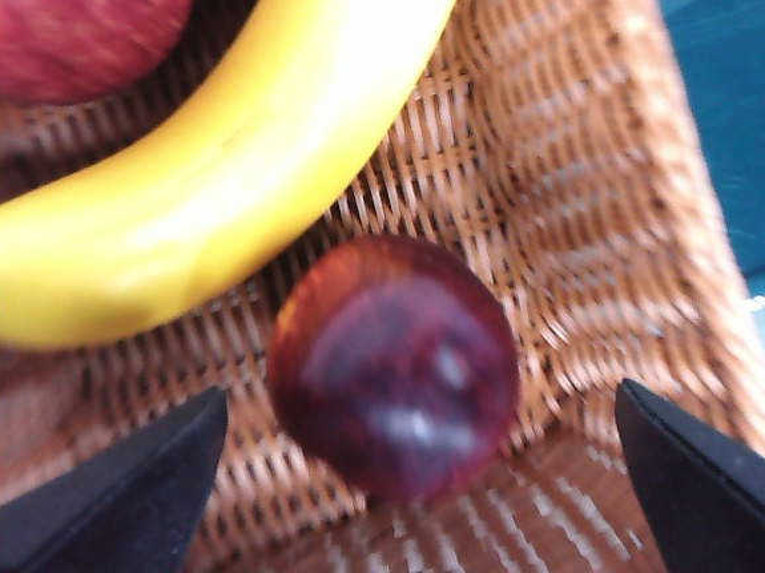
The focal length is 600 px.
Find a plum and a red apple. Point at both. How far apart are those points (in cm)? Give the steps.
Plum: at (394, 367), depth ≈ 12.2 cm
Red apple: at (80, 8), depth ≈ 11.6 cm
Gap in the image plane ≈ 9.2 cm
Depth gap = 12.2 - 11.6 = 0.6 cm
Total distance = √(gap in the image plane² + depth gap²) = √(9.2² + 0.6²) = 9.2 cm
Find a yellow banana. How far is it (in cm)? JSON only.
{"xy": [241, 161], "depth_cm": 13.6}
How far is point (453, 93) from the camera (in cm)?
19.0
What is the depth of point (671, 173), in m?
0.143
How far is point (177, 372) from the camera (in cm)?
17.2
